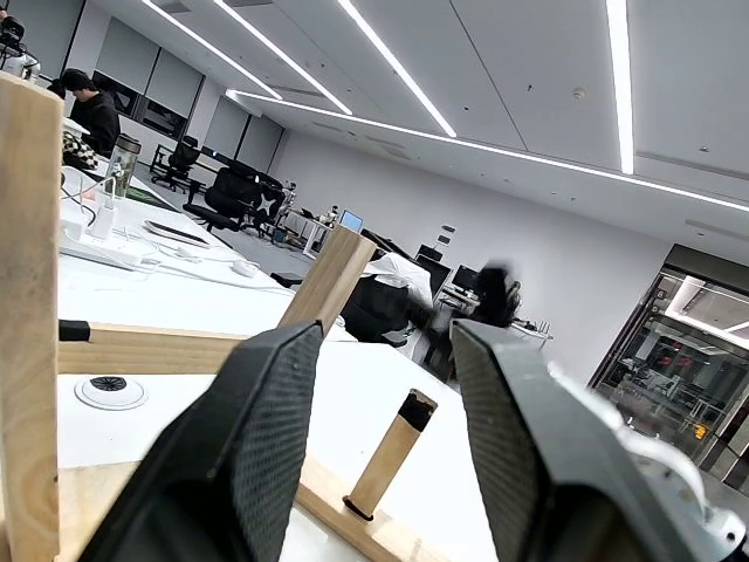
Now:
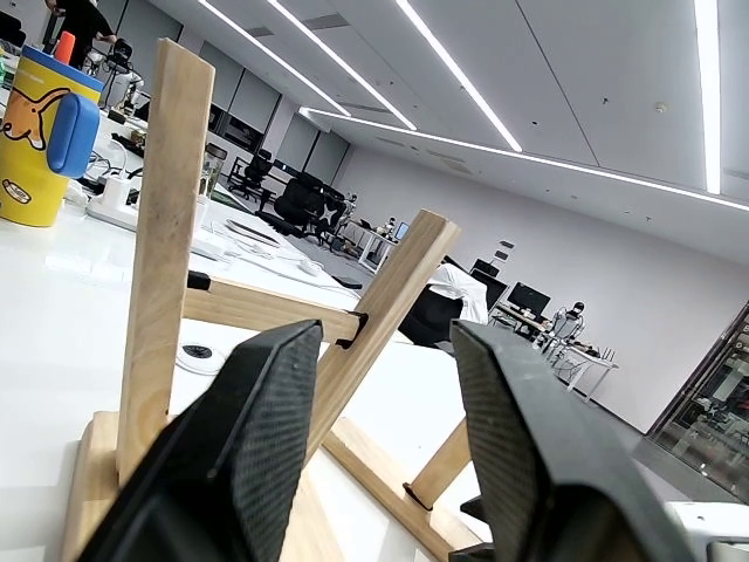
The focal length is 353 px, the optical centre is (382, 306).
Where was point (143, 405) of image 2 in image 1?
[25, 477]
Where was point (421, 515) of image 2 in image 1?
[361, 527]
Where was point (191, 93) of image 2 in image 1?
[34, 132]
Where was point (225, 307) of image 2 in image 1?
[112, 355]
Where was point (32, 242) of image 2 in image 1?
out of view
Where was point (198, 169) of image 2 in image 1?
[55, 215]
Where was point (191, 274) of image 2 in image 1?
[64, 326]
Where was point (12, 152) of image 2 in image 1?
out of view
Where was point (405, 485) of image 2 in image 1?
[345, 498]
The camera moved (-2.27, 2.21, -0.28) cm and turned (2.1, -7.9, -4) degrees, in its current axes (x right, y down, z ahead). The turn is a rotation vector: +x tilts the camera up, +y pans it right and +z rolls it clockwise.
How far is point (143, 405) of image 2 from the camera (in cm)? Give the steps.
Match in image 1: (25, 477)
Lens distortion: small
Without the rotation = (25, 477) rotated by (-2.1, 7.9, 4) degrees = (98, 451)
Disparity in y = 451 − 405 = 46 px
Pixels from centre = 451 − 306 = 145 px
Depth = (focal length × move down − pixels from centre × move ahead) ÷ disparity = (353 × 2.21 − 145 × (-0.28)) ÷ 46 = (780.13 − (-40.6)) ÷ 46 = 820.73 ÷ 46 = 17.8 cm
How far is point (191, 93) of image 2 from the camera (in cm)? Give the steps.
Match in image 1: (34, 132)
Lens distortion: small
Without the rotation = (34, 132) rotated by (-2.1, 7.9, 4) degrees = (134, 146)
Disparity in x = 134 − 191 = -57 px
Pixels from centre = 134 − 382 = -248 px
Depth = (focal length × move right − pixels from centre × move ahead) ÷ disparity = (353 × (-2.27) − (-248) × (-0.28)) ÷ (-57) = (-801.31 − 69.44) ÷ (-57) = -870.75 ÷ (-57) = 15.3 cm
